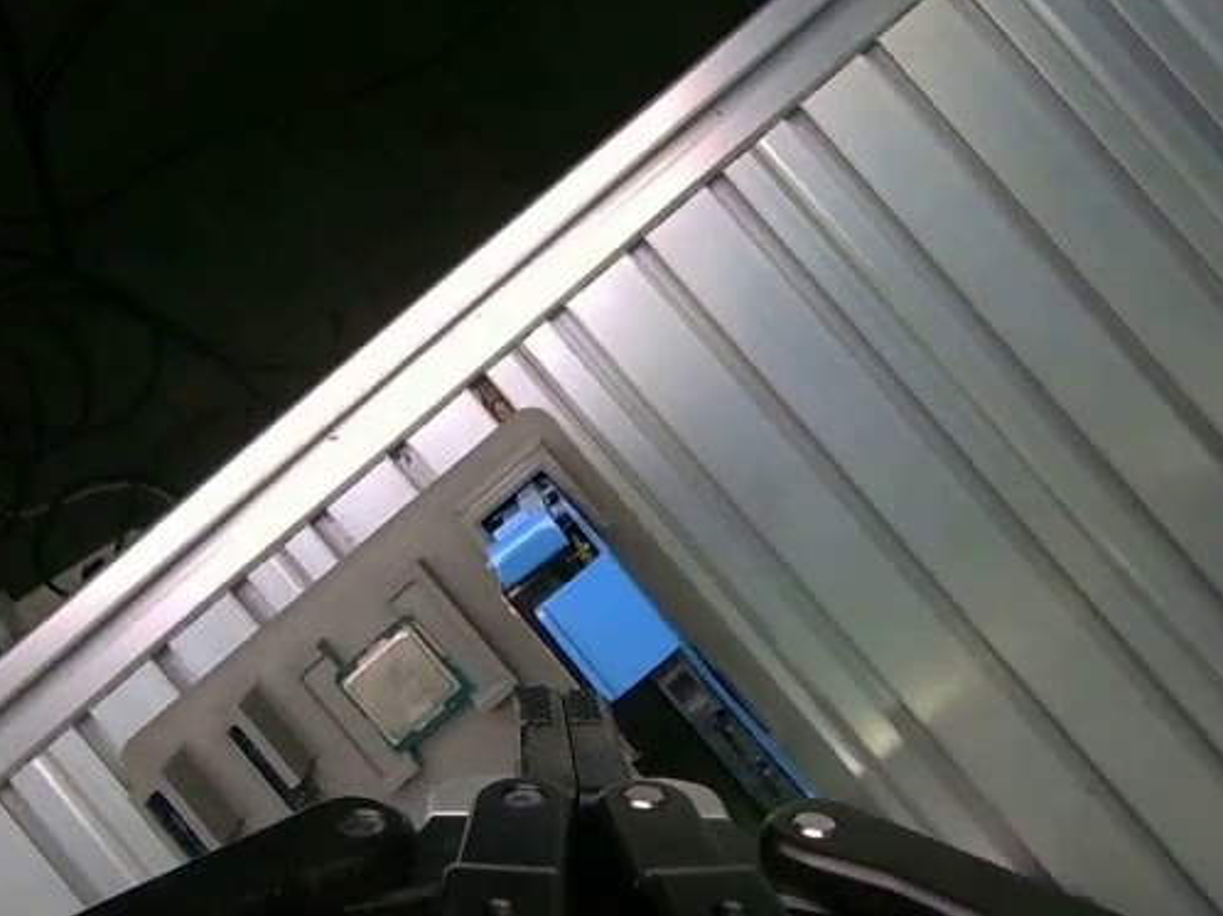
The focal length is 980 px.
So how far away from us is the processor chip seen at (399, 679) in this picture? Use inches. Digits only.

13.7

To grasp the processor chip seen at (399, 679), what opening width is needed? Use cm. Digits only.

3.5

